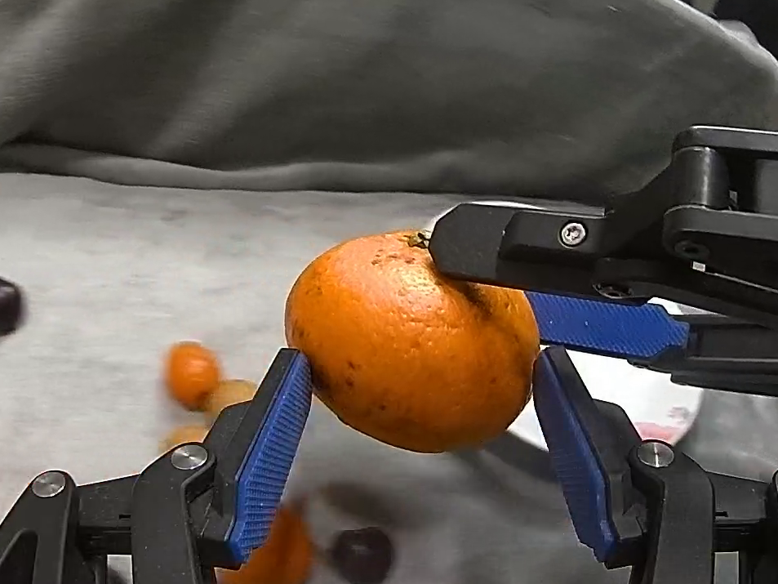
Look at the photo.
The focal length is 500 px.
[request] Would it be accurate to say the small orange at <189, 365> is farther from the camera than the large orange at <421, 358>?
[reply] Yes.
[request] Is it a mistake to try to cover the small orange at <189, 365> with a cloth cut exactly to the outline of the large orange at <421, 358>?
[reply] No.
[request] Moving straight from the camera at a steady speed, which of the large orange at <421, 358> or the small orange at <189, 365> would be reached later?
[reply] The small orange.
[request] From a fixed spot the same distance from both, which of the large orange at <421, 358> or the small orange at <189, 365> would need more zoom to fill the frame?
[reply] The small orange.
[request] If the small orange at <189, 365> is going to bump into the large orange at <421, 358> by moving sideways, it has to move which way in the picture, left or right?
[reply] Right.
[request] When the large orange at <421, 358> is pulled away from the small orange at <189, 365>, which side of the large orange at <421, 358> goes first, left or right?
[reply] Right.
